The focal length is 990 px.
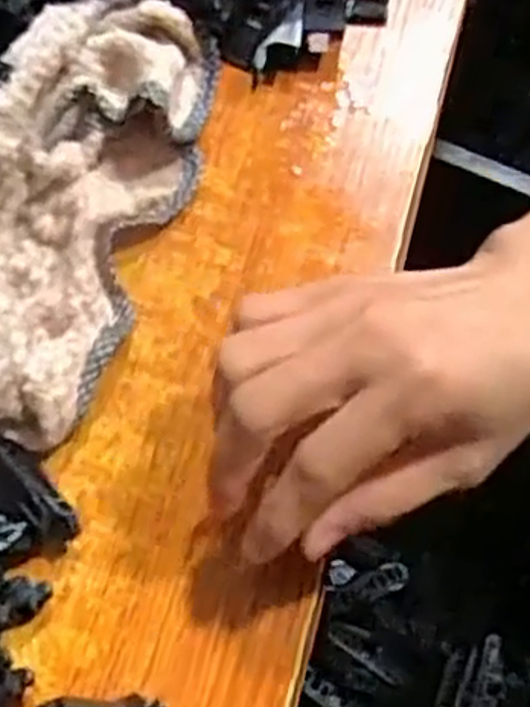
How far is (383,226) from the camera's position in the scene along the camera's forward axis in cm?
38.6

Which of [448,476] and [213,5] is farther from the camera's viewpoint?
[213,5]

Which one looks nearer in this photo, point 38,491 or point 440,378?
point 440,378

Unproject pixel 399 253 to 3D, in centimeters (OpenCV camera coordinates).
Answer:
(5.2, -3.9, 38.3)

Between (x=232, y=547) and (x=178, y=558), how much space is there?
0.019m

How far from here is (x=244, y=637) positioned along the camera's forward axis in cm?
33.6

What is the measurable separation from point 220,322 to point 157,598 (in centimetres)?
9.9

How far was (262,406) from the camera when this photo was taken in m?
0.294

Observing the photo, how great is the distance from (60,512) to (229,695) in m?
0.080

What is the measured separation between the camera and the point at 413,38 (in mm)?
413

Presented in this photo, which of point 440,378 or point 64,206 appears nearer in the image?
point 440,378

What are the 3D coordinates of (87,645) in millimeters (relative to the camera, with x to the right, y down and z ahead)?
(-59, 95, 337)

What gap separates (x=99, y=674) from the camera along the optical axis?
334 millimetres

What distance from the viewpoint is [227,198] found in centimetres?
39.1

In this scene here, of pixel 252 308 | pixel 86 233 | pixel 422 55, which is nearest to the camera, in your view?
pixel 252 308

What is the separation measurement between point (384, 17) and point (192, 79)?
0.088 metres

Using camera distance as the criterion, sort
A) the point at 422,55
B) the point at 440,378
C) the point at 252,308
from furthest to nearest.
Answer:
the point at 422,55 > the point at 252,308 > the point at 440,378

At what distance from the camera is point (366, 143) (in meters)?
0.400

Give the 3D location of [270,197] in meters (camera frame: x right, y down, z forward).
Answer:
(0.002, -0.062, 0.390)

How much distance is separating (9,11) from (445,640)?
2.094 ft

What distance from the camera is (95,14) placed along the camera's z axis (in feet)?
1.262

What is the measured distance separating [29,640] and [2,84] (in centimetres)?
19.1

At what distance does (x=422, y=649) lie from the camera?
83.9cm
